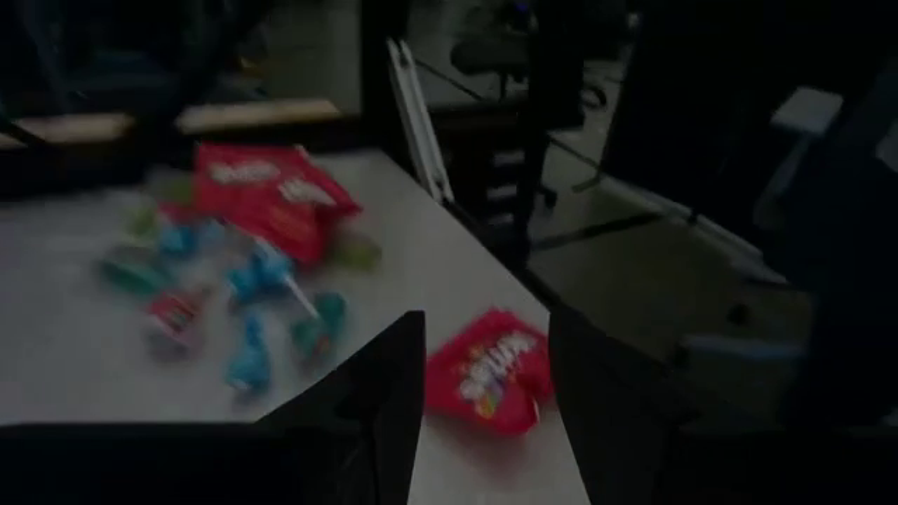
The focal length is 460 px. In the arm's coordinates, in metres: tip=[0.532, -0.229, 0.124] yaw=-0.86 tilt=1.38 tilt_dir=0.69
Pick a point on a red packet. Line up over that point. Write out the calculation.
Red packet: at (483, 368)
Where the gripper would land: below the picture
Error right in the picture ≈ 0.011 m
Error up in the picture ≈ 0.079 m
Picture right, in the arm's axes = (cos(yaw), sin(yaw)) = (cos(-0.86), sin(-0.86)) = (0.652, -0.758)
Picture up, in the arm's axes = (-sin(yaw), cos(yaw)) = (0.758, 0.652)
Move = error right · picture right + error up · picture up = 0.011 · (0.652, -0.758) + 0.079 · (0.758, 0.652) = (0.067, 0.043) m
Goal = tip + move = (0.532, -0.229) + (0.067, 0.043) = (0.599, -0.186) m
Distance to move = √(0.067² + 0.043²) = 0.080 m
Lined up already (within 0.02 m)? 0.080 ≥ 0.02, so no
